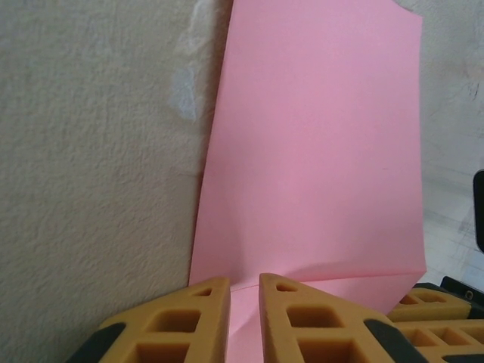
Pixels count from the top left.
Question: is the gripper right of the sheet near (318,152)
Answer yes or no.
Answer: No.

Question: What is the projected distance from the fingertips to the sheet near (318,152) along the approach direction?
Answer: Still 3.1 centimetres.

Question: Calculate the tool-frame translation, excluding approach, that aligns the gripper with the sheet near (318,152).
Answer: You'd move 2.7 centimetres right and 3.4 centimetres up.

